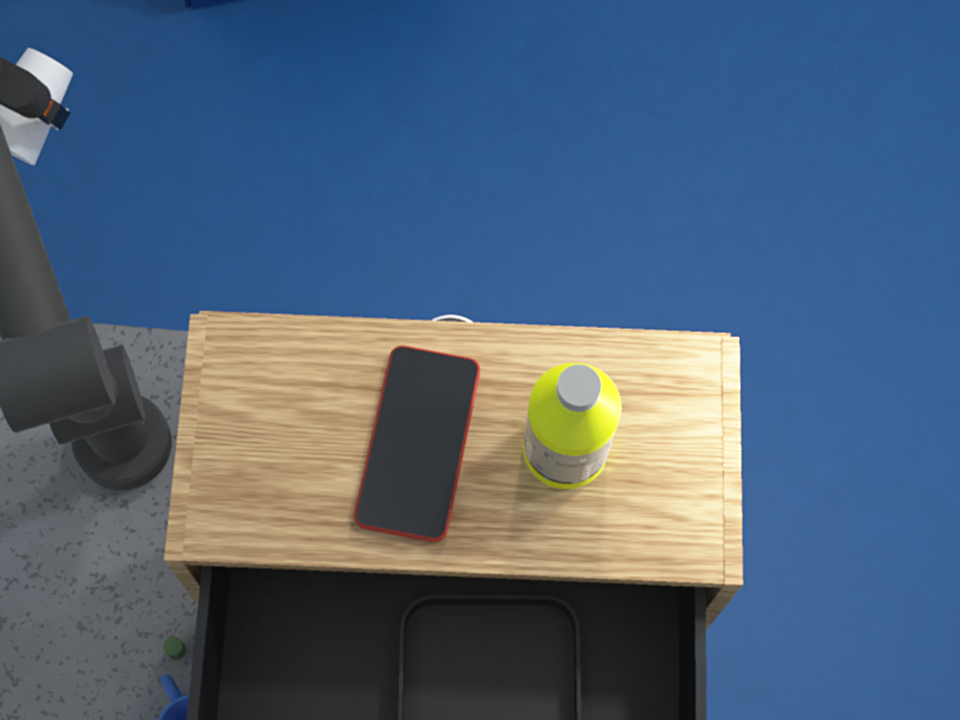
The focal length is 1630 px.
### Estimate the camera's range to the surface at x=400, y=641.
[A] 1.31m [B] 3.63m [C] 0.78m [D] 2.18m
A

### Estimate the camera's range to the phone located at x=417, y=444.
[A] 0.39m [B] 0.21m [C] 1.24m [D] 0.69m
C

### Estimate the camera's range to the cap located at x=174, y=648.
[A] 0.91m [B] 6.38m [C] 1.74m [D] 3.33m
C

